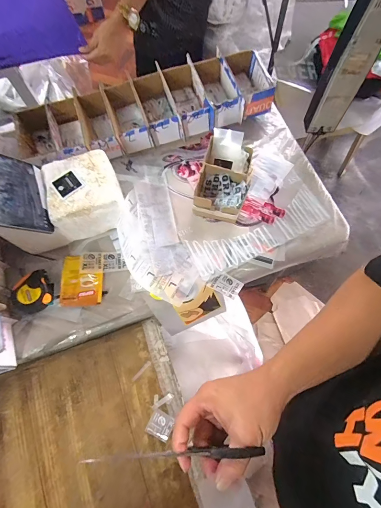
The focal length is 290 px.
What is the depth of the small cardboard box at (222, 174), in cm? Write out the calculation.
Opposite edges: (247, 147), (224, 221)
Actual size ≈ 17.8 cm
Apparent size = √((247 − 224)² + (221 − 147)²) = 77 px
Depth = focal length × actual size ÷ apparent size = 290 × 17.8 ÷ 77 = 67.0 cm
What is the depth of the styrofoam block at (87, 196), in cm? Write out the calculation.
Opposite edges: (72, 156), (95, 236)
Actual size ≈ 17.9 cm
Apparent size = √((95 − 72)² + (236 − 156)²) = 83 px
Depth = focal length × actual size ÷ apparent size = 290 × 17.9 ÷ 83 = 62.5 cm
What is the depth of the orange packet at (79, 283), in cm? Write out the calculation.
Opposite edges: (82, 254), (82, 307)
Actual size ≈ 11.1 cm
Apparent size = 307 − 254 = 53 px
Depth = focal length × actual size ÷ apparent size = 290 × 11.1 ÷ 53 = 60.7 cm
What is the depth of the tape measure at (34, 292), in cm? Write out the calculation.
Opposite edges: (11, 306), (51, 282)
Actual size ≈ 9.6 cm
Apparent size = √((51 − 11)² + (306 − 282)²) = 47 px
Depth = focal length × actual size ÷ apparent size = 290 × 9.6 ÷ 47 = 59.2 cm
